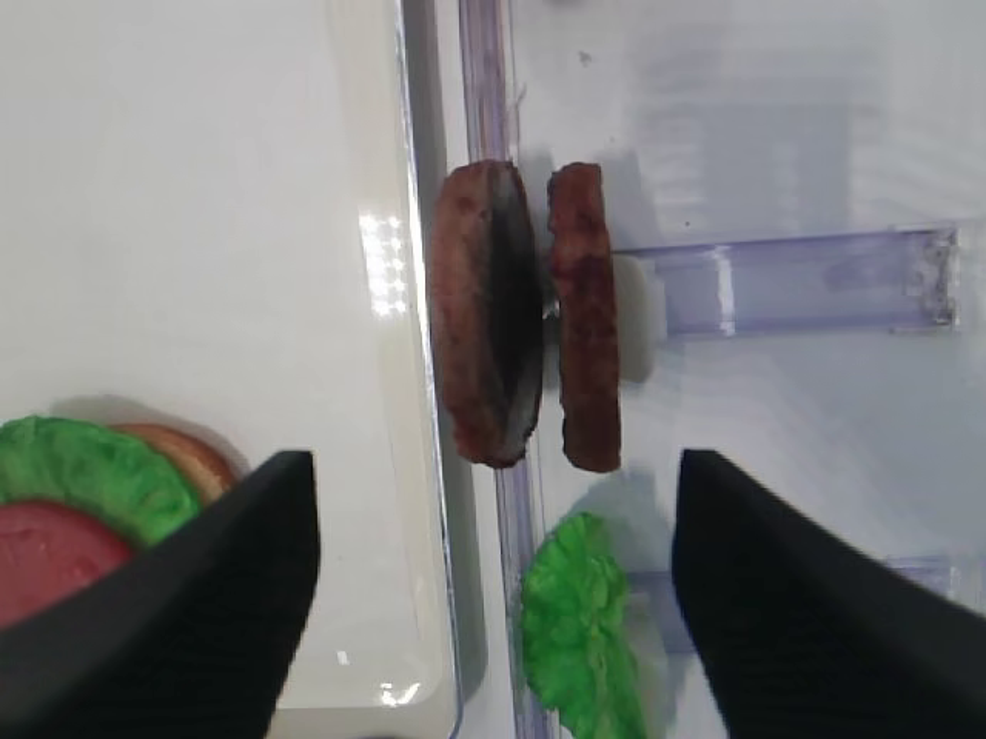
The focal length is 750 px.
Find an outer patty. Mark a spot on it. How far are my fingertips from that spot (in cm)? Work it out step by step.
Where the fingertips would meet: pixel (494, 499), depth: about 12.2 cm
Outer patty: pixel (484, 260), depth: about 19.5 cm
Forward = object depth - fingertip depth = 19.5 - 12.2 = 7.3 cm
Right of the fingertips: about -0.3 cm
Down from the fingertips: about -4.7 cm
Distance = sqrt(forward^2 + right^2 + down^2) = sqrt(7.3^2 + (-0.3)^2 + (-4.7)^2) = 8.7 cm
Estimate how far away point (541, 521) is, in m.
0.296
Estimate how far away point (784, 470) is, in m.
0.284
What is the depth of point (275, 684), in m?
0.103
